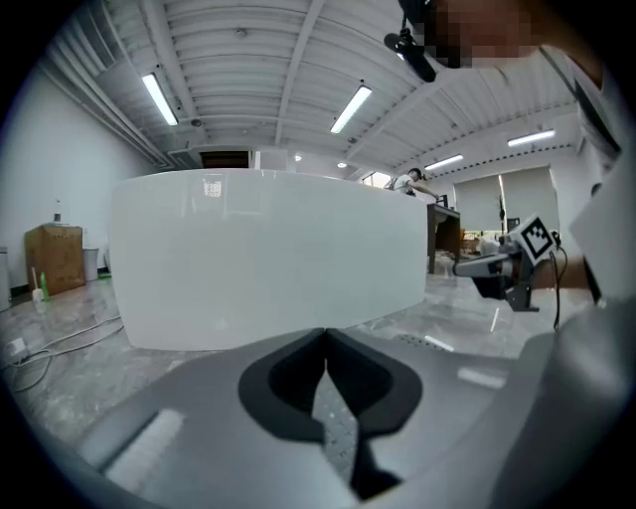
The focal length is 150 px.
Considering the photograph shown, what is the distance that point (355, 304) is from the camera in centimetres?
53.8

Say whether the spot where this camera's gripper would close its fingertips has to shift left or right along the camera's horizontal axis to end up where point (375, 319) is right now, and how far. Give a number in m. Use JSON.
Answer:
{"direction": "right", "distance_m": 0.212}

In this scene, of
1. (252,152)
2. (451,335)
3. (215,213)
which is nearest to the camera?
(215,213)

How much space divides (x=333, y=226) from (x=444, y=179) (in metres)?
6.13

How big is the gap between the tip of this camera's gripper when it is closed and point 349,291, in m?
0.43

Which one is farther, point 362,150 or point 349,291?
point 362,150

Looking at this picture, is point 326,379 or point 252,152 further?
point 252,152

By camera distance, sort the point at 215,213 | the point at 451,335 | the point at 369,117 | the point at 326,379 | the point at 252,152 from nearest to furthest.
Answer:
the point at 326,379 → the point at 215,213 → the point at 451,335 → the point at 369,117 → the point at 252,152

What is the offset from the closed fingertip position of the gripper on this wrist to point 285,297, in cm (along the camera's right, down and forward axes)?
(-12.0, 8.1, 32.9)

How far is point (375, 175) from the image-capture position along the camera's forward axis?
4.96 meters

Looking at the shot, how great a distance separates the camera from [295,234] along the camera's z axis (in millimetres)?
437

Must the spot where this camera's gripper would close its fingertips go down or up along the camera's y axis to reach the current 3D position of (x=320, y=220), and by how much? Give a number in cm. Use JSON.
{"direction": "up", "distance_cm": 15.9}

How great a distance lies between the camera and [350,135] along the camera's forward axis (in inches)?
113.16

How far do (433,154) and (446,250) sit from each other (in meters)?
3.07

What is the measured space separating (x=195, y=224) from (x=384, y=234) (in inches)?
24.92

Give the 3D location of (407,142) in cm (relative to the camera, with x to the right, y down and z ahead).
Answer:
(206.5, -269.7, 285.4)

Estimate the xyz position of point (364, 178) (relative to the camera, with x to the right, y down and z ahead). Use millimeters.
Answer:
(1566, -2843, 5211)

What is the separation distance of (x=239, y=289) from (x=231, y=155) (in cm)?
417.8

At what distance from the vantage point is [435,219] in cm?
137.3

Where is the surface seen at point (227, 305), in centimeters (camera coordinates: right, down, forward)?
(-27.4, 15.0, 37.5)

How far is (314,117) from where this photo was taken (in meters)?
2.31

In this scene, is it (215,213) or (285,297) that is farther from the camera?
(285,297)

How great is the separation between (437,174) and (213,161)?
7.00m

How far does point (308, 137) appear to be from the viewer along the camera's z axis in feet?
9.69

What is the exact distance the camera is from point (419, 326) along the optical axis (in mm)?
484

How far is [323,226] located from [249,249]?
0.757 ft

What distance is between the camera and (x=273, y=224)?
1.351 feet
